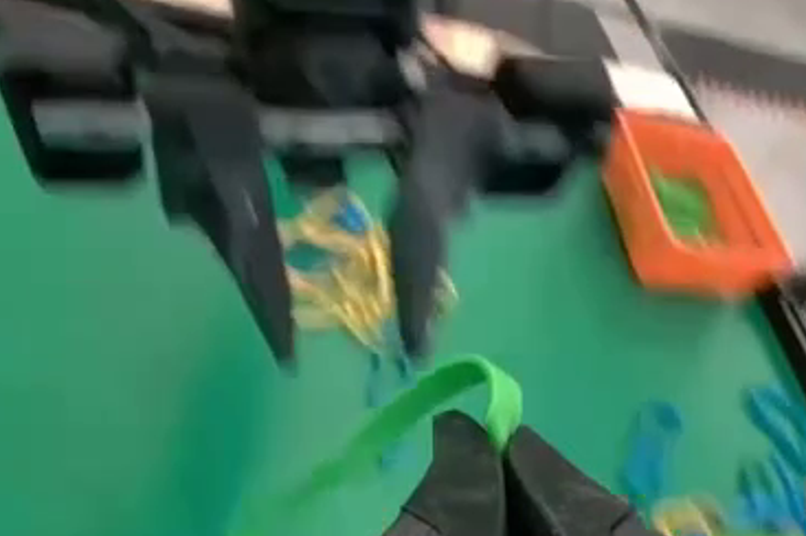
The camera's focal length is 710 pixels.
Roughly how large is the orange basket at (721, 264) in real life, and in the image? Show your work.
Physical size ≈ 17.3 cm
Opposite edges: (636, 112), (728, 297)
Apparent size = √((728 − 636)² + (297 − 112)²) = 207 px
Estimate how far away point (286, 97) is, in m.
0.219
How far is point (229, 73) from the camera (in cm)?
20.6
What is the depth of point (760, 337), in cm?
55.1
